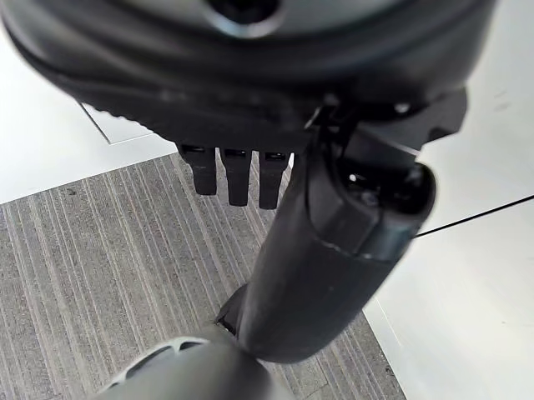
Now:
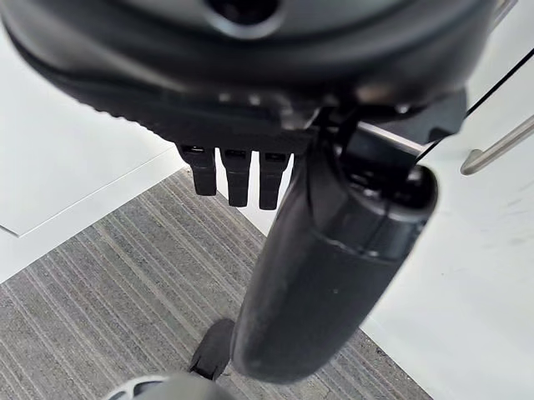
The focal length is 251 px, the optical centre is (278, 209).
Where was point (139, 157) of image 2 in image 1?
hidden
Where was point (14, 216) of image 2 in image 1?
[112, 124]
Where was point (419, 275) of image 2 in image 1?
[480, 321]
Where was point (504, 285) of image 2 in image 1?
out of view
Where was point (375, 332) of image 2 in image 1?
[391, 351]
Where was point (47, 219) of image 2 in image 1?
[136, 136]
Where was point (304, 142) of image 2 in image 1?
on the gripper
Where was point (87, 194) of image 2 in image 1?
hidden
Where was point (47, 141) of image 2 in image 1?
hidden
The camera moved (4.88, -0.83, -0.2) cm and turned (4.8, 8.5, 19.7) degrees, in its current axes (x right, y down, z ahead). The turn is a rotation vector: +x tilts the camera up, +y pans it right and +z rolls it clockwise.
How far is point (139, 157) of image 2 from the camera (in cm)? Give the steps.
Match in image 1: hidden, so can't triangulate
Estimated depth ~ 57.0 cm
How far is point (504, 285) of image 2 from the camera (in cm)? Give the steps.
Match in image 1: out of view, so can't triangulate
Estimated depth ~ 24.5 cm
